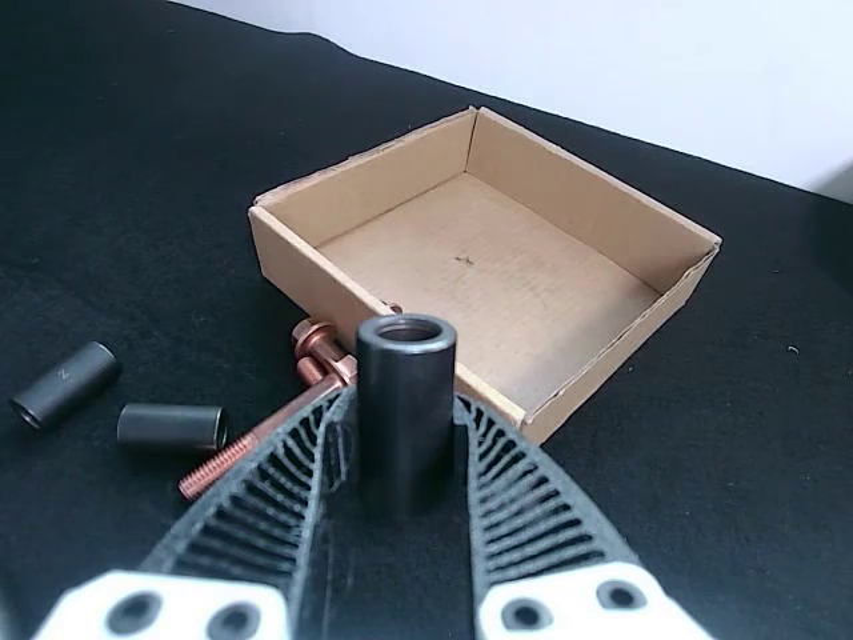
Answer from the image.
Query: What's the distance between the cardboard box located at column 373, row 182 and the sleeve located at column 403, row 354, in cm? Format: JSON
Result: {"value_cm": 23.0}
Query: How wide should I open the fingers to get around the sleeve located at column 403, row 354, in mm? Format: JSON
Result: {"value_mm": 18}
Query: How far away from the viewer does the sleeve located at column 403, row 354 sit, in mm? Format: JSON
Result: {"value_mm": 111}
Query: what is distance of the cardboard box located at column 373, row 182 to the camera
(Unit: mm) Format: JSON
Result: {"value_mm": 327}
